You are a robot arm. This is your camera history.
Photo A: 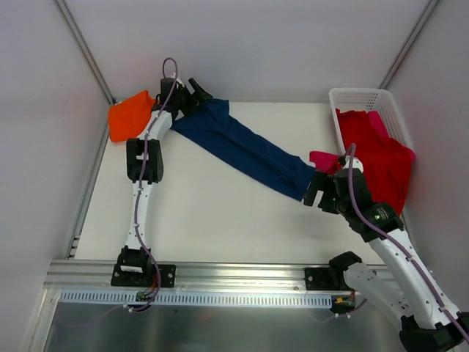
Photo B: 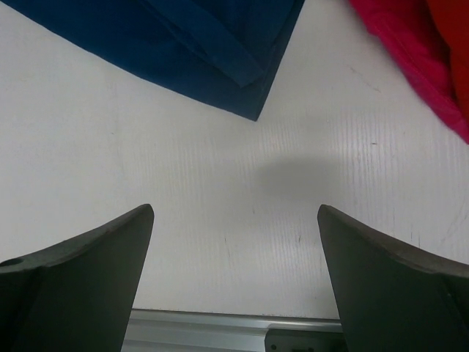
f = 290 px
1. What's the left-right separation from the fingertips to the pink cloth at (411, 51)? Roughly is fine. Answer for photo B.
right 0.15m
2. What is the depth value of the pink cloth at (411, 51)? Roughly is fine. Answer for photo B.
approximately 0.24m
